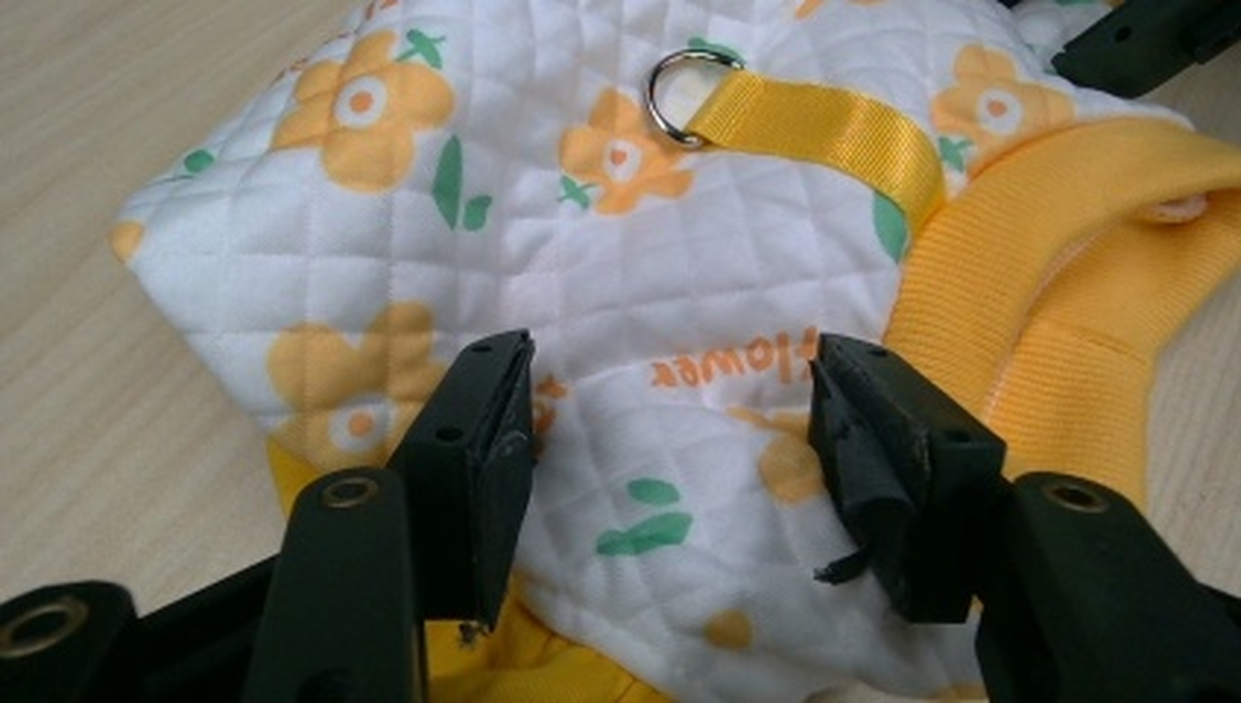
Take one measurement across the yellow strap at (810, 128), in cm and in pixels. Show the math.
Real size ≈ 4.4 cm
Edges: (717, 88), (943, 186)
Size in the image = √((943 - 717)² + (186 - 88)²) = 246 px
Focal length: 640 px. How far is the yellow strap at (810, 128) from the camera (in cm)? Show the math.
Distance = focal length × real size / size in the image = 640 × 4.4 / 246 = 11.4 cm
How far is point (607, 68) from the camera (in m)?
0.119
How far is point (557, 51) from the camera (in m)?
0.110
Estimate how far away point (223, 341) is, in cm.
8.6
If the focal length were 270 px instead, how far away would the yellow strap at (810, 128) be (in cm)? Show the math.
Distance = focal length × real size / size in the image = 270 × 4.4 / 246 = 4.8 cm
